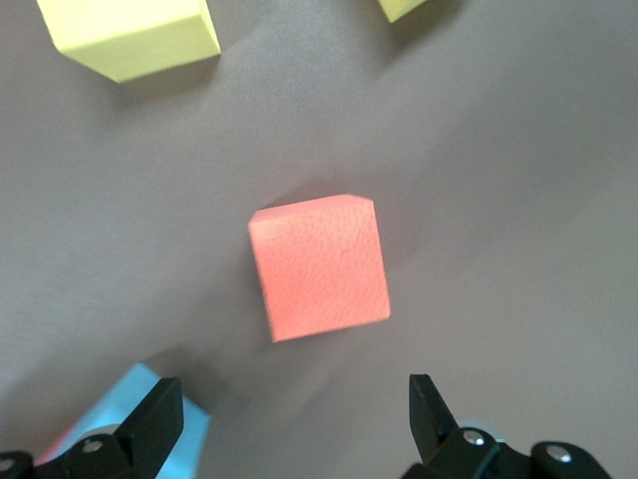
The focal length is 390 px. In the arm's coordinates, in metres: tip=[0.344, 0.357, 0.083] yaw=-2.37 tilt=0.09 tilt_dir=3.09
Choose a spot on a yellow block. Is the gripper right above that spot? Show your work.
Yellow block: at (125, 39)
Going straight down, the gripper lands at: (294, 308)
Gap right in the picture: about -0.072 m
Gap up in the picture: about 0.147 m
Picture right, in the arm's axes = (cos(yaw), sin(yaw)) = (cos(-2.37), sin(-2.37)) = (-0.717, -0.697)
Picture up, in the arm's axes = (-sin(yaw), cos(yaw)) = (0.697, -0.717)
Move = gap right * picture right + gap up * picture up = -0.072 * (-0.717, -0.697) + 0.147 * (0.697, -0.717) = (0.154, -0.055) m
Target = tip + move = (0.344, 0.357) + (0.154, -0.055) = (0.498, 0.302) m
Length of the move = sqrt(0.154^2 + (-0.055)^2) = 0.164 m
Lined up (within 0.02 m)? 0.164 >= 0.02, so no
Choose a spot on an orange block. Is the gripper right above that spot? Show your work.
Orange block: at (315, 246)
Going straight down, the gripper lands at: (294, 308)
Gap right in the picture: about 0.011 m
Gap up in the picture: about 0.052 m
Picture right, in the arm's axes = (cos(yaw), sin(yaw)) = (cos(-2.37), sin(-2.37)) = (-0.717, -0.697)
Picture up, in the arm's axes = (-sin(yaw), cos(yaw)) = (0.697, -0.717)
Move = gap right * picture right + gap up * picture up = 0.011 * (-0.717, -0.697) + 0.052 * (0.697, -0.717) = (0.028, -0.045) m
Target = tip + move = (0.344, 0.357) + (0.028, -0.045) = (0.372, 0.312) m
Length of the move = sqrt(0.028^2 + (-0.045)^2) = 0.053 m
Lined up (within 0.02 m)? 0.053 >= 0.02, so no
